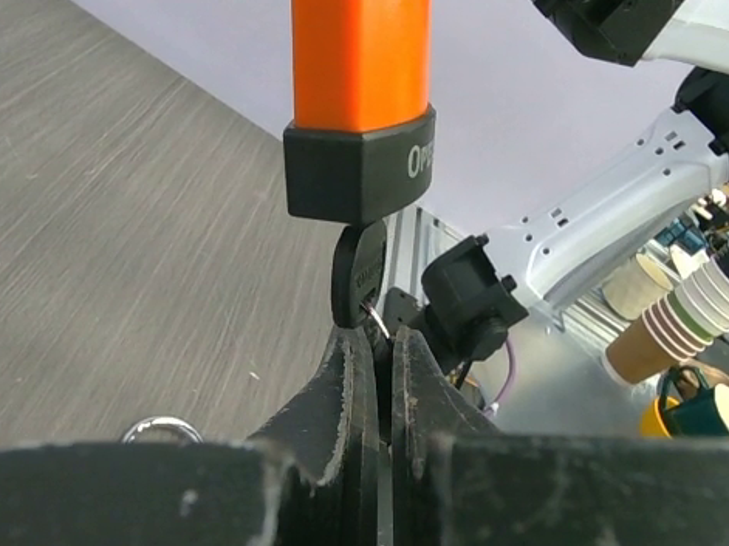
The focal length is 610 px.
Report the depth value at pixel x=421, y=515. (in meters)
0.046m
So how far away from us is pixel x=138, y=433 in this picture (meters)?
0.393m
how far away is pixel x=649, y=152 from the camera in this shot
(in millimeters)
462mm
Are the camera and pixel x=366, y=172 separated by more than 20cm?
no
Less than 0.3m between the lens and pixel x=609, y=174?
no
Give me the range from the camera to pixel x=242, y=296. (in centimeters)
53.5cm
